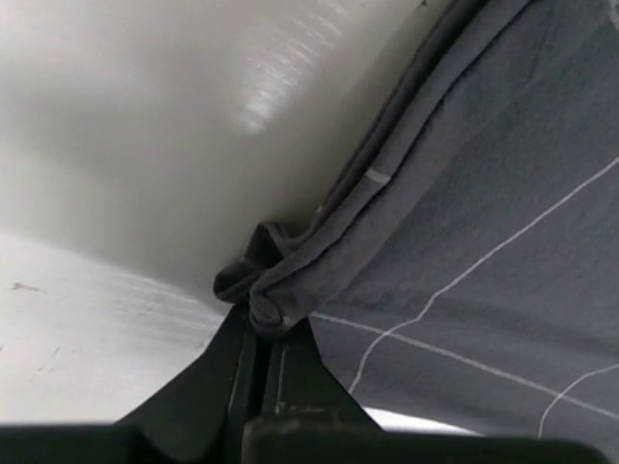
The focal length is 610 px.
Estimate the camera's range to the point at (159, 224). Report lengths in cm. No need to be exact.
Maybe 12 cm.
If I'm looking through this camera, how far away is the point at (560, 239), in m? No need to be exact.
0.16 m or so.
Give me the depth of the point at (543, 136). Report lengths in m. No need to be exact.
Close to 0.13 m.
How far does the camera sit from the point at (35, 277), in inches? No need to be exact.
Close to 5 in.
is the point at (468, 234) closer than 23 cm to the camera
Yes.
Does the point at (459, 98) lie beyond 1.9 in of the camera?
Yes.
